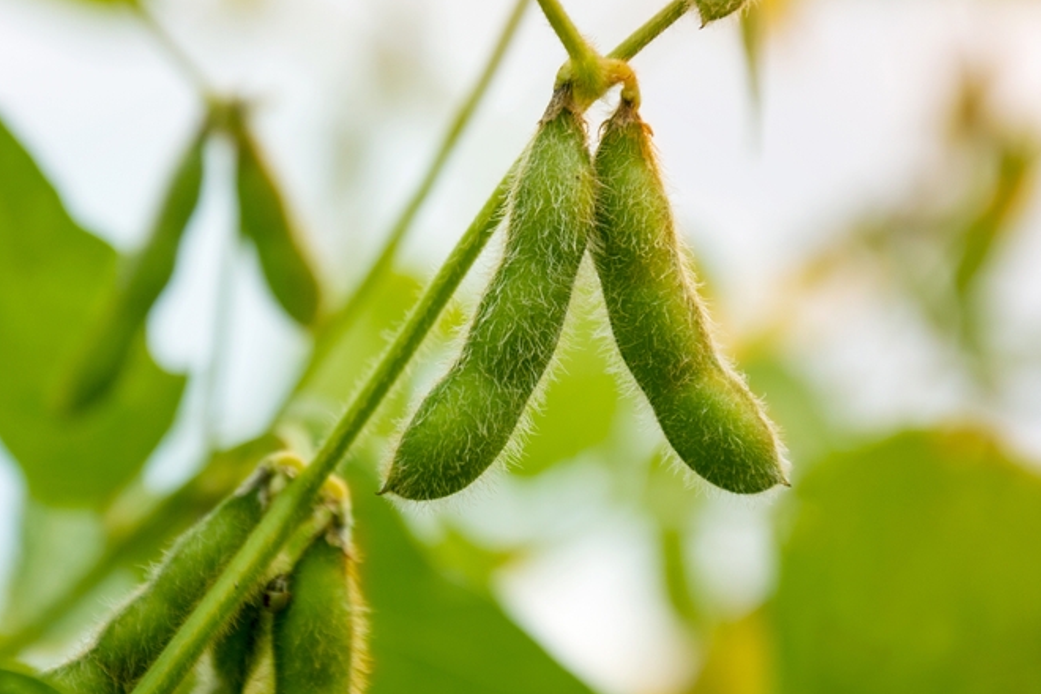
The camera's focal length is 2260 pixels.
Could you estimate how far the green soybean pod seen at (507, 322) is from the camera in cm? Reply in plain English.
Close to 23.8 cm.
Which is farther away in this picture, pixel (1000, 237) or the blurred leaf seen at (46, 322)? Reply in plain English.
I think pixel (1000, 237).
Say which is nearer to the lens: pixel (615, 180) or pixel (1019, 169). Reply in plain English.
Pixel (615, 180).
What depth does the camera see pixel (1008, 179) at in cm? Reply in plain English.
Estimated at 52.3 cm.
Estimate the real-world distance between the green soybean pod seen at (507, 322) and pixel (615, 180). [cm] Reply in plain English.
Around 1.9 cm, point to point.
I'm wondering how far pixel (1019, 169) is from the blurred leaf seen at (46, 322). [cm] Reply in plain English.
Roughly 25.0 cm in a straight line.
